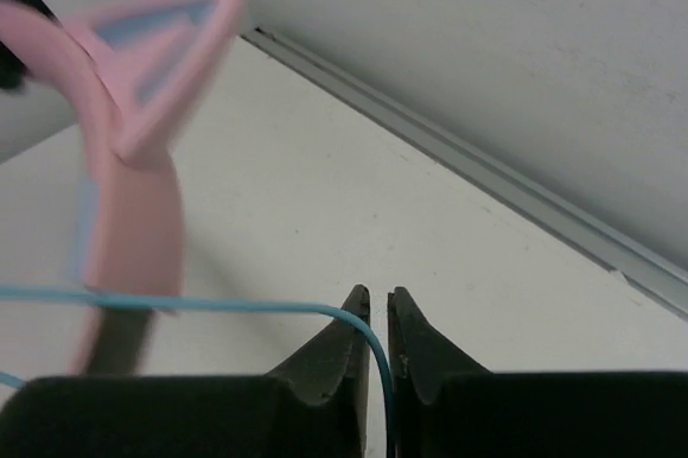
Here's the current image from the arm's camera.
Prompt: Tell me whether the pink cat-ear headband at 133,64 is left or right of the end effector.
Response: left

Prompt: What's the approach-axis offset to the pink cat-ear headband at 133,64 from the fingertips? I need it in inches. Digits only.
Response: 0.9

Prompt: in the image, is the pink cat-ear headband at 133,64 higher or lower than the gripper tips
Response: higher

